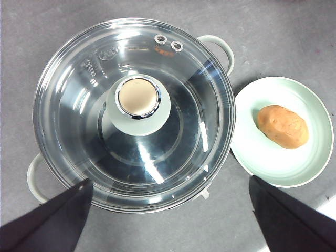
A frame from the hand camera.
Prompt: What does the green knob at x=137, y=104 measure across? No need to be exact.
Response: 7 centimeters

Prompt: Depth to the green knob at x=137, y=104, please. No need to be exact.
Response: 24 centimeters

